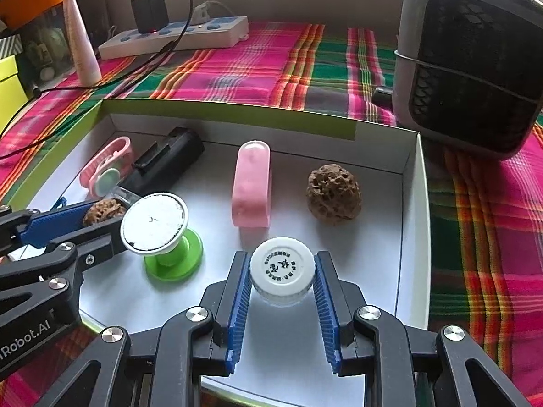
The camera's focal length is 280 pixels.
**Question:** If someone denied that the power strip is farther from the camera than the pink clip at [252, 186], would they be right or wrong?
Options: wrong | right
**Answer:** wrong

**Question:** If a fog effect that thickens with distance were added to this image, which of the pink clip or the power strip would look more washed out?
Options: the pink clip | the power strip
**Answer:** the power strip

